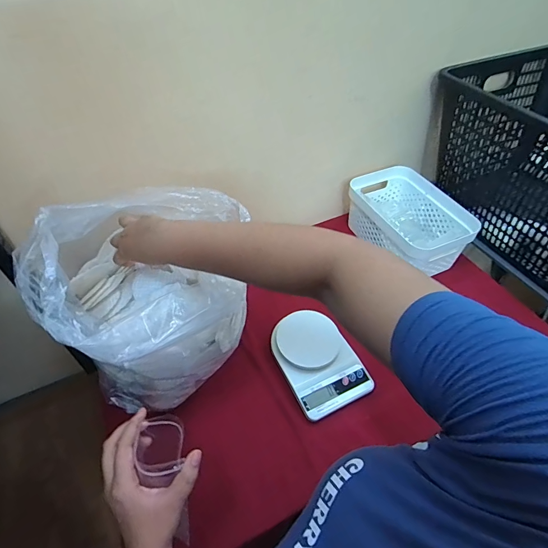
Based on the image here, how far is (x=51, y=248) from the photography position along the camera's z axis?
1.274 feet

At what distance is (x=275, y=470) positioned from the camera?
55.3cm

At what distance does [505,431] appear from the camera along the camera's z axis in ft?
0.68

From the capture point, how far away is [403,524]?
0.24 meters

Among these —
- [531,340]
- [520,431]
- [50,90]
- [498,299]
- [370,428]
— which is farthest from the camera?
[498,299]

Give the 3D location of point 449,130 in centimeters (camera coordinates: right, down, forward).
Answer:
(38.7, -31.8, 78.5)

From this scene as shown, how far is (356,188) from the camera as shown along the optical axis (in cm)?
81.4

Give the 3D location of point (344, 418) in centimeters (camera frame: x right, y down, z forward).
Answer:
(11.1, 22.7, 57.4)

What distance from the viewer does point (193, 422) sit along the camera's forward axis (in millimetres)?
580

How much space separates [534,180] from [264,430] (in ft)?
2.06

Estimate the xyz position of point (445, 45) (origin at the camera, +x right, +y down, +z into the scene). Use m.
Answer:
(0.381, -0.510, 0.781)

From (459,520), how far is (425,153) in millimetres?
849

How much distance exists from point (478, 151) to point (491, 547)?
726mm

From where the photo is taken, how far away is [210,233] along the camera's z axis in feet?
1.29

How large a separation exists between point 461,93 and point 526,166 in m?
0.19

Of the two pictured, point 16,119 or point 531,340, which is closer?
point 531,340

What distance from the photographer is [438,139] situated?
0.83 metres

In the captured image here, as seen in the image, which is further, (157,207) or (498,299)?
(498,299)

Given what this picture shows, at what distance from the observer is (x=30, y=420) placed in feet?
2.54

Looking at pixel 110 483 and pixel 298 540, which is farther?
pixel 110 483

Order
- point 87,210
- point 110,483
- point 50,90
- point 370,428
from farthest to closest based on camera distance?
point 370,428
point 50,90
point 87,210
point 110,483

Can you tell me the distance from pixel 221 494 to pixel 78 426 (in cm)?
42.9

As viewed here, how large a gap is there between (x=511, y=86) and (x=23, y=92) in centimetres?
101.9
